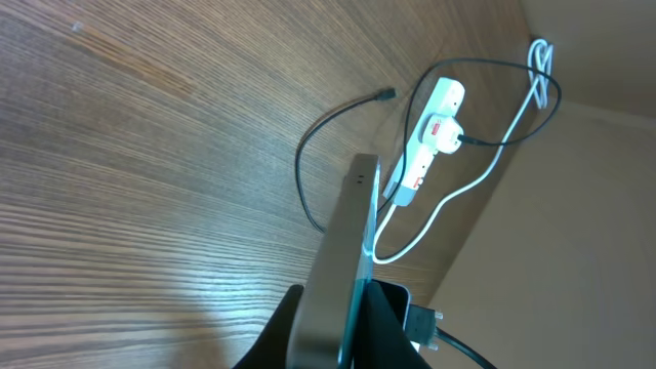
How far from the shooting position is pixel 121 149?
0.267 m

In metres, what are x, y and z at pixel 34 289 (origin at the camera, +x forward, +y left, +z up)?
(0.268, 0.240, -0.085)

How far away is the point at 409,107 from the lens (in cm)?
47.6

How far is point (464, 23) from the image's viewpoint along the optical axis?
48.1 centimetres

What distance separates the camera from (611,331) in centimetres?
61.6

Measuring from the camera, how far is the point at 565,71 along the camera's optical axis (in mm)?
678

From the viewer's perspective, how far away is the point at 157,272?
1.087 feet

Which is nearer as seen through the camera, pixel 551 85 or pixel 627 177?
pixel 627 177

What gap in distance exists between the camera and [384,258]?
2.001 feet

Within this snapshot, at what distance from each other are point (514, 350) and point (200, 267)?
2.289 feet

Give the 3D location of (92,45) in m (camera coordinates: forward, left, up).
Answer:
(0.230, 0.165, 0.098)

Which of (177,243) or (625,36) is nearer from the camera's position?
(177,243)

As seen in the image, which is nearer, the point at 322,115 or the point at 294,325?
the point at 294,325

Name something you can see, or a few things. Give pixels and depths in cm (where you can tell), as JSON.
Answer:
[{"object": "socket", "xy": [445, 96], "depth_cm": 48.2}, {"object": "black charger cable", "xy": [298, 168]}, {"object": "phone", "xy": [349, 236], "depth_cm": 8.5}]

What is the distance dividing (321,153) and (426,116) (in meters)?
0.189

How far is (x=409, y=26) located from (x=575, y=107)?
56.8cm

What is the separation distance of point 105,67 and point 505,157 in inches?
31.13

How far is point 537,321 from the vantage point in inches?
27.37
